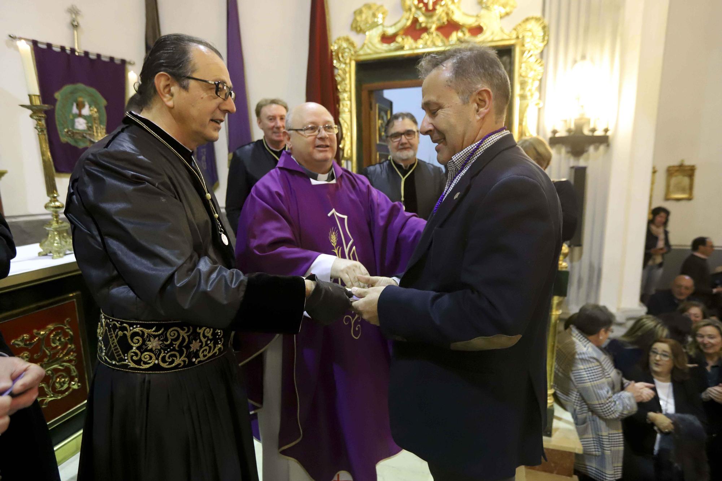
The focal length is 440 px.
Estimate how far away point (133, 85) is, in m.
5.27
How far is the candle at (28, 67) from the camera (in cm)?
207.8
